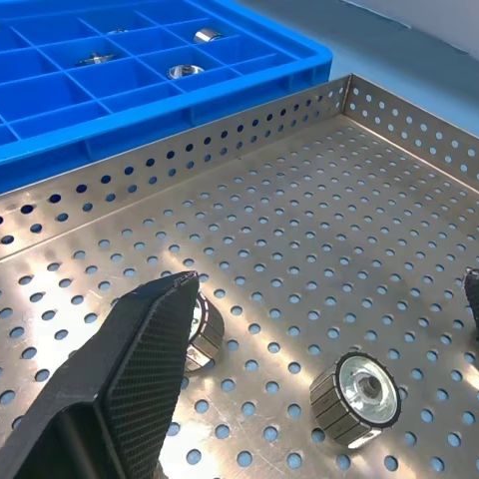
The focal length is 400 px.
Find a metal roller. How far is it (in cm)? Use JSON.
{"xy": [355, 403], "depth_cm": 17.4}
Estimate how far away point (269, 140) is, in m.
0.363
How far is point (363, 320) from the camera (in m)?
0.248
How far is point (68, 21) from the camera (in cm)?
40.6
